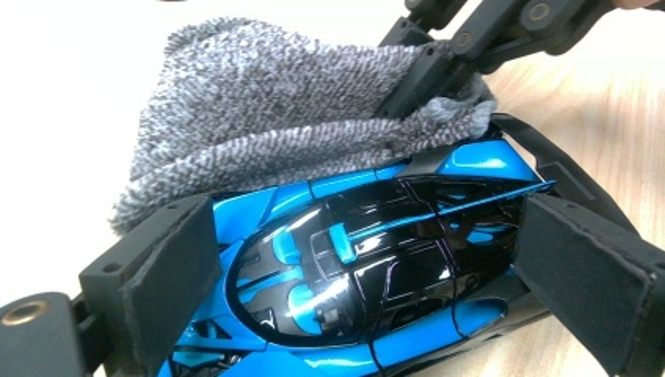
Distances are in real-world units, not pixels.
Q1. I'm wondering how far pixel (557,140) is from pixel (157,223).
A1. 188 millimeters.

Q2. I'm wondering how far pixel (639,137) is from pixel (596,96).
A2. 35 millimeters.

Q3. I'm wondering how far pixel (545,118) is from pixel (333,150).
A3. 137 millimeters.

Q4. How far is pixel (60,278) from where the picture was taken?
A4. 114 millimeters.

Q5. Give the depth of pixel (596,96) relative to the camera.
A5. 202 millimeters.

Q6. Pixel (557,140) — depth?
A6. 175 millimeters.

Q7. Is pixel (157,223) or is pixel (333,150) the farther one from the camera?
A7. Pixel (333,150).

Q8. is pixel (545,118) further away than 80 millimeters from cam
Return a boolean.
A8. True

